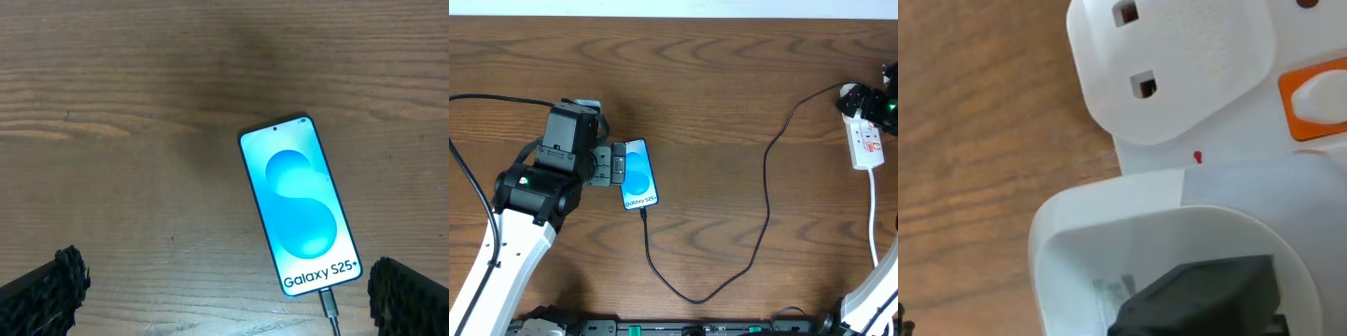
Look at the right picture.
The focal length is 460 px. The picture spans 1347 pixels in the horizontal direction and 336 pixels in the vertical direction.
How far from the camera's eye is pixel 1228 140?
0.11 metres

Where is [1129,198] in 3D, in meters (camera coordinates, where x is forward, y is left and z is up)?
(0.087, -0.001, -0.006)

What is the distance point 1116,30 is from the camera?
0.11m

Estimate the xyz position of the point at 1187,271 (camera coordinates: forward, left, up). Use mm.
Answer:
(74, -10, -16)

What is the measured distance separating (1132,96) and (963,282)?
111mm

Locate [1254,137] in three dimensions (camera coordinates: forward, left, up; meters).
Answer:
(0.106, -0.030, 0.007)

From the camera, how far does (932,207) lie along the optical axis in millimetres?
182

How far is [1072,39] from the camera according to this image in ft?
0.38

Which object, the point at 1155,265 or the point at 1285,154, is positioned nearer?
the point at 1155,265

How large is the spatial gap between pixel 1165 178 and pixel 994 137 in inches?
3.85

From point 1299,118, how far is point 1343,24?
0.02m

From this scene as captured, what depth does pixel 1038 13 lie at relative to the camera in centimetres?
15.6

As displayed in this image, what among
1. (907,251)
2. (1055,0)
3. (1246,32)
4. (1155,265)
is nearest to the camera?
(1155,265)

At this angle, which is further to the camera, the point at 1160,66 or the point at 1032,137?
the point at 1032,137

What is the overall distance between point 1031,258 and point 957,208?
89 mm

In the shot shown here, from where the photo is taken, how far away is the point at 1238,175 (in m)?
0.08

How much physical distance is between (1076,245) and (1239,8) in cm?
6.2

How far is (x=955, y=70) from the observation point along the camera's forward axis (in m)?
0.17

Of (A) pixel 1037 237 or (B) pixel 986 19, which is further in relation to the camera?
(B) pixel 986 19

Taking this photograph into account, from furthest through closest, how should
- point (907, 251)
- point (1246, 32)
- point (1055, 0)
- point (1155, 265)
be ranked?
point (907, 251), point (1055, 0), point (1246, 32), point (1155, 265)

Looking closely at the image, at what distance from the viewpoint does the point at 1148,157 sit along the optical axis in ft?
0.38

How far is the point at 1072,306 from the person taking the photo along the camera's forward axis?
3.61 inches

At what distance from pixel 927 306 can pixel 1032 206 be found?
0.227 feet
